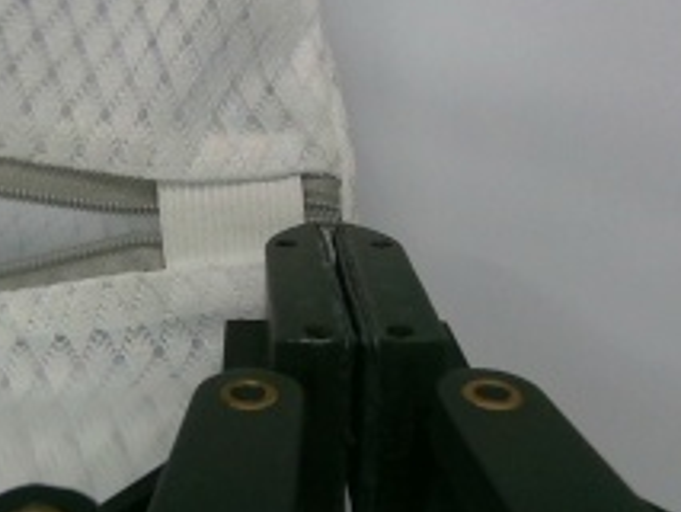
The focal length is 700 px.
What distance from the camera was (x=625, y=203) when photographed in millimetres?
145

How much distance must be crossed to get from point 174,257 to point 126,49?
0.149 ft

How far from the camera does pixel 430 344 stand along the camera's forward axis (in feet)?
0.251

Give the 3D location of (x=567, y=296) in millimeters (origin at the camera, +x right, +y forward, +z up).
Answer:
(42, 134, -7)

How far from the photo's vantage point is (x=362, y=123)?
0.490 ft

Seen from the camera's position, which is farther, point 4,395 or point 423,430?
point 4,395

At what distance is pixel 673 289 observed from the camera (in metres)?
0.136

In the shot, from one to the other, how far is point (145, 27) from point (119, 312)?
0.058 m

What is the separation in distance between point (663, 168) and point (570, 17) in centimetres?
4.5

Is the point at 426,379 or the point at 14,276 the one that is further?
the point at 14,276

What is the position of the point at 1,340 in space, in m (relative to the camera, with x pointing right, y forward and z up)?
(-0.058, 0.115, -0.015)

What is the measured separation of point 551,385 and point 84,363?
0.080 metres

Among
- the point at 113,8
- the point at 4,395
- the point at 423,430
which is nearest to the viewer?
the point at 423,430

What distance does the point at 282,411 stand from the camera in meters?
0.068

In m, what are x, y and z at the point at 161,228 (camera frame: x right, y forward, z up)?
(-0.033, 0.126, 0.005)

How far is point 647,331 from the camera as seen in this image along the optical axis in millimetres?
132

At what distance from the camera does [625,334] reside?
0.431ft

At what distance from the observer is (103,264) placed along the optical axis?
0.128 meters

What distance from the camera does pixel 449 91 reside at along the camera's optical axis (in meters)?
0.156

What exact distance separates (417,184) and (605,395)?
0.052 metres

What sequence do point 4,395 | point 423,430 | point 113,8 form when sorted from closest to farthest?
point 423,430 < point 4,395 < point 113,8

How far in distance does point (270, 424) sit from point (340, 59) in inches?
4.35

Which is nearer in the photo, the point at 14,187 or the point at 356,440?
the point at 356,440
